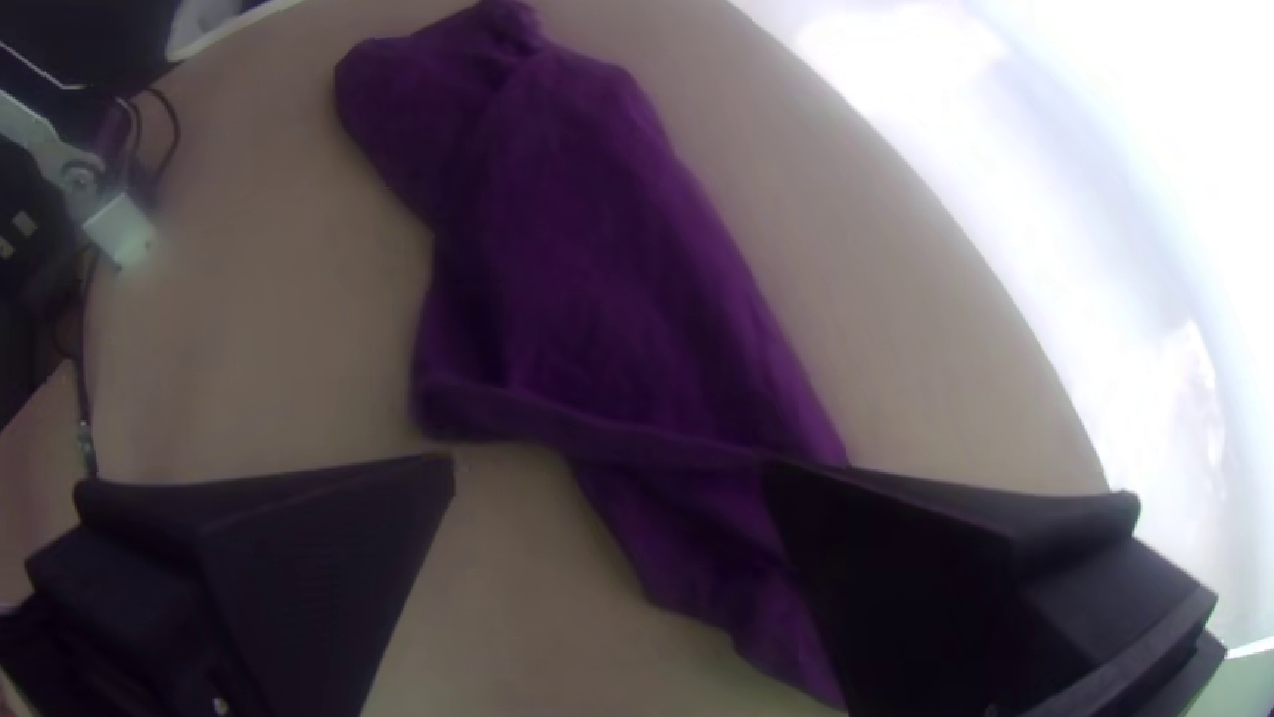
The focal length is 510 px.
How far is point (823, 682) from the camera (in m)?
0.217
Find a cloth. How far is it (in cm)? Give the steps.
Pixel: (603, 353)
Endpoints: (477, 439), (757, 290)
Size in the image = sqrt((757 - 477)^2 + (439 - 290)^2) = 317 px
Actual size: about 18.2 cm
Distance from the camera = focal length * actual size / size in the image = 510 * 18.2 / 317 = 29.3 cm
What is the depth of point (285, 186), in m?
0.328
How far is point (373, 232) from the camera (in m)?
0.322
